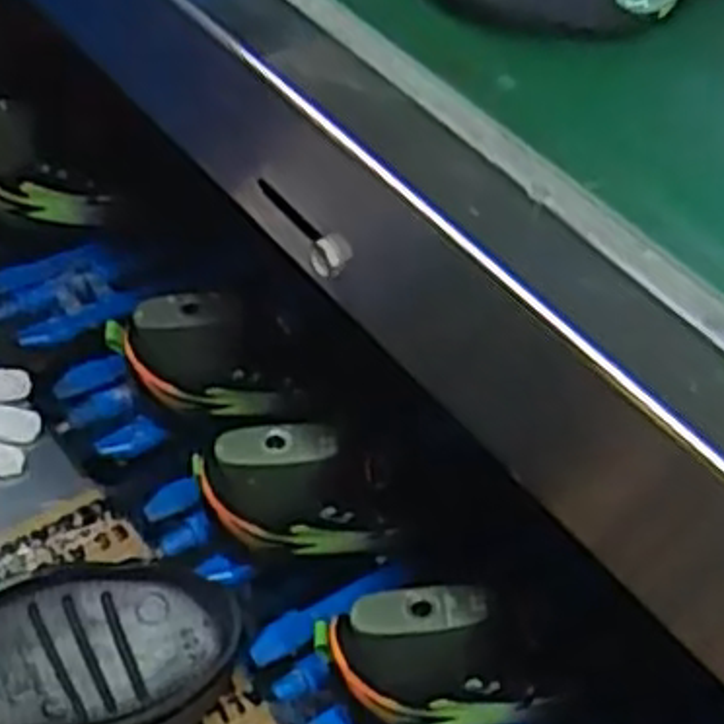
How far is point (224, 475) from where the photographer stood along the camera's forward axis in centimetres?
70.8

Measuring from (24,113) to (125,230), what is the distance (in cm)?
12.0

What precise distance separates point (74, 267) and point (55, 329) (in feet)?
0.245

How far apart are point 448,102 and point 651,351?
0.486 ft

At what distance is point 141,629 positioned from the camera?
2.165 feet

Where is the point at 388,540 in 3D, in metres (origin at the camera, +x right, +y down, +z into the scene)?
(0.017, 0.119, 0.758)

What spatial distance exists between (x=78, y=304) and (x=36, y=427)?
0.179 metres

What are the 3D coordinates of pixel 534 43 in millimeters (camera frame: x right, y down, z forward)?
(70, -127, 480)

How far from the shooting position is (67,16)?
633mm

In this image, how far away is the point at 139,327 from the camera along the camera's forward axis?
31.16 inches

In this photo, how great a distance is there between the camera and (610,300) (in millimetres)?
369

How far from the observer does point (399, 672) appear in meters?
0.645

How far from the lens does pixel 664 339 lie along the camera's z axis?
1.153 feet

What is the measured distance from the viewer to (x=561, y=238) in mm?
390

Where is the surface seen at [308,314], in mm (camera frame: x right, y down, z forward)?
(-36, -31, 793)

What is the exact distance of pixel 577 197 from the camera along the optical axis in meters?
0.410
